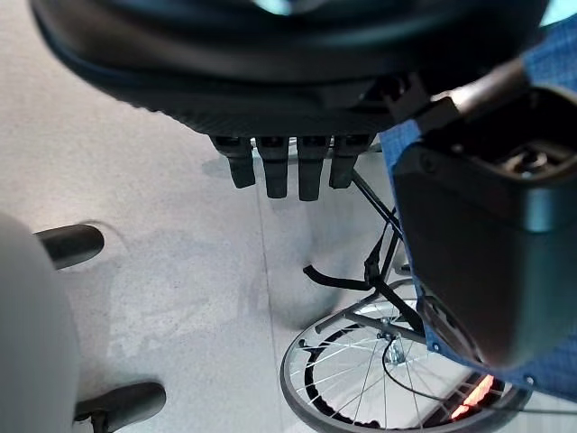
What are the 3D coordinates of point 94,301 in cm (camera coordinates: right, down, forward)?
(-40.1, 14.6, 53.3)

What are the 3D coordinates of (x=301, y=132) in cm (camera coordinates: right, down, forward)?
(0.0, -2.9, 8.5)

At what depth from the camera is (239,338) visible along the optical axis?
25.80 inches

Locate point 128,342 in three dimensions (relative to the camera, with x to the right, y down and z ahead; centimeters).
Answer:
(-34.9, 23.4, 55.5)

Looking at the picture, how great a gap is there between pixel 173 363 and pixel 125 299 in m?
0.172

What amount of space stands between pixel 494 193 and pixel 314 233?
68.2 cm

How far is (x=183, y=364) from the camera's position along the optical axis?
23.63 inches

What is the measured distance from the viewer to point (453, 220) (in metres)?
0.066

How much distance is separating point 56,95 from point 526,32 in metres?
0.697

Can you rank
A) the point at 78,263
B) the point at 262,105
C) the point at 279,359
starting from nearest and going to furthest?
the point at 262,105
the point at 78,263
the point at 279,359

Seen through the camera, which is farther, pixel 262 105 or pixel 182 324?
pixel 182 324

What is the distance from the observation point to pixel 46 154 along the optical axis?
1.639 ft

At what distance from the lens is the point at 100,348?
535 millimetres

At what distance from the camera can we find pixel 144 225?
0.566m

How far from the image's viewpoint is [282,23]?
0.153 feet

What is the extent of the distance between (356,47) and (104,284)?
647 mm

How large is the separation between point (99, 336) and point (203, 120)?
0.636m

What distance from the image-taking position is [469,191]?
0.059 metres

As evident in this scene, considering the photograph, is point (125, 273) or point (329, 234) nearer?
point (125, 273)

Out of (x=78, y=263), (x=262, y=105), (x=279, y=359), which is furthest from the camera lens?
(x=279, y=359)

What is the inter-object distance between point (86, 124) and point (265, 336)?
0.590 m

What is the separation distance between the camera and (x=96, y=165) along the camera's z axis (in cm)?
53.1

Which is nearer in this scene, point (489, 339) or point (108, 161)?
point (489, 339)
